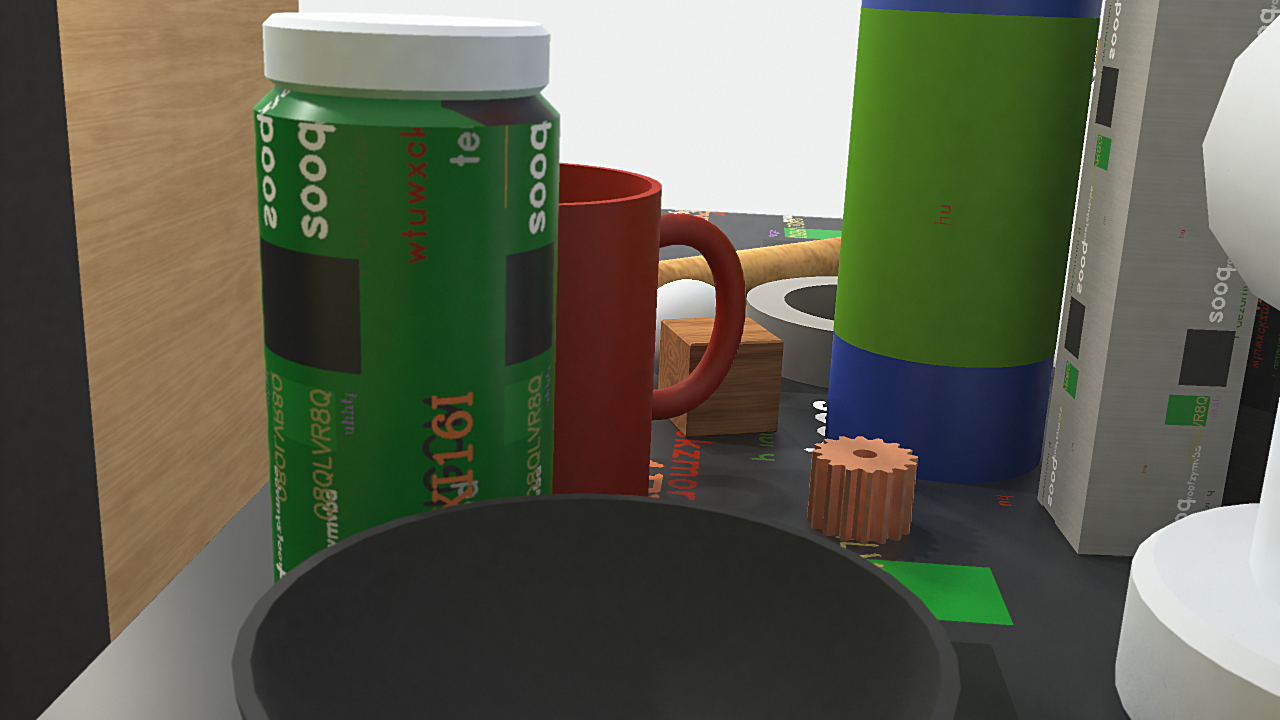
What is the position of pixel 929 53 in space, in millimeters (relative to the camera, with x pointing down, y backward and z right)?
(-94, -395, 89)

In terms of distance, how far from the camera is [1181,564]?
288 mm

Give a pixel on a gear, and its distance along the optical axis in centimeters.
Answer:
[862, 489], 37.4 centimeters

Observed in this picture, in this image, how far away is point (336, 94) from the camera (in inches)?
10.42

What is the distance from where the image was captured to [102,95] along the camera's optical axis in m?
1.462

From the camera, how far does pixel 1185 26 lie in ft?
1.091

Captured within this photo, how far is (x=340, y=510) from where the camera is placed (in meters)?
0.286

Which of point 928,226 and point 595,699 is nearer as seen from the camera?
point 595,699

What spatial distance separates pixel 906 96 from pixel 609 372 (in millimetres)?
132

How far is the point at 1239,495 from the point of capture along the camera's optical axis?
0.394 meters

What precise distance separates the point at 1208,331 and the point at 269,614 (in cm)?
26.1

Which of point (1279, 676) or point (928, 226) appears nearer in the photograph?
point (1279, 676)

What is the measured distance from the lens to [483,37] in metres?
0.265

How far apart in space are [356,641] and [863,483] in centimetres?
16.9

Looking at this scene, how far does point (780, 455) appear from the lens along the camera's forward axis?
0.446m

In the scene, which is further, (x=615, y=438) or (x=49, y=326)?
(x=49, y=326)

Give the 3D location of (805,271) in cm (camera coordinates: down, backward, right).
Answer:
(-4.6, -67.3, 8.6)

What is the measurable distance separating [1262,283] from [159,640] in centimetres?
26.9
